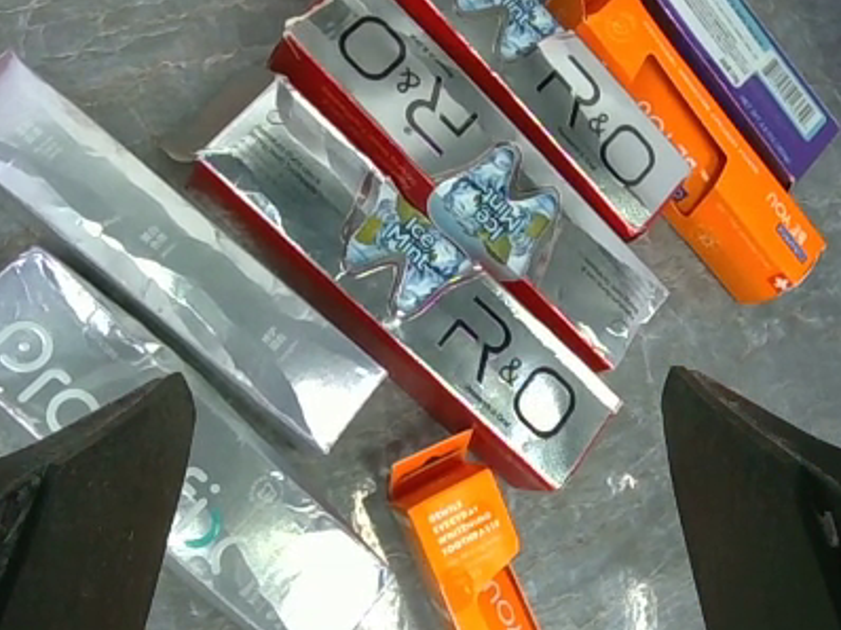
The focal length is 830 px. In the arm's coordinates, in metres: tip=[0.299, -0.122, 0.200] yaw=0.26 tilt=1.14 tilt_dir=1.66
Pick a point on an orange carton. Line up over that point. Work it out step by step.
Orange carton: at (744, 225)
Spot straight below the gripper: (279, 438)
Gap right in the image: about 0.209 m
Gap up in the image: about 0.100 m
Image right, in the arm's axes = (cos(yaw), sin(yaw)) = (cos(0.26), sin(0.26)) = (0.966, 0.257)
Image up, in the arm's axes = (-sin(yaw), cos(yaw)) = (-0.257, 0.966)
Move = gap right * image right + gap up * image up = 0.209 * (0.966, 0.257) + 0.100 * (-0.257, 0.966) = (0.176, 0.150) m
Target = tip + move = (0.299, -0.122) + (0.176, 0.150) = (0.475, 0.028) m
Distance to move = sqrt(0.176^2 + 0.150^2) = 0.231 m
Lined up to begin with (within 0.02 m)? 0.231 >= 0.02, so no
